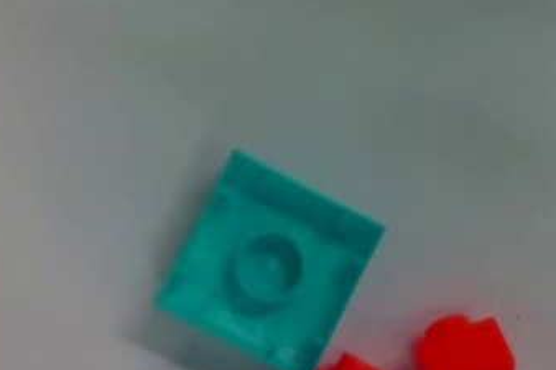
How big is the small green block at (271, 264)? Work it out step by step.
True size ≈ 3.2 cm
Edges: (231, 343), (310, 189)
Apparent size = √((310 - 231)² + (343 - 189)²) = 173 px
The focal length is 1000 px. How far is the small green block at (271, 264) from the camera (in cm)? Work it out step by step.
Depth = focal length · true size / apparent size = 1000 · 3.2 / 173 = 18.5 cm
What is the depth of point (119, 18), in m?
0.20
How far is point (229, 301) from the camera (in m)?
0.19
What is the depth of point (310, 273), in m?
0.19
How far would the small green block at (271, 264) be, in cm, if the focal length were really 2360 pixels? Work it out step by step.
Depth = focal length · true size / apparent size = 2360 · 3.2 / 173 = 43.7 cm
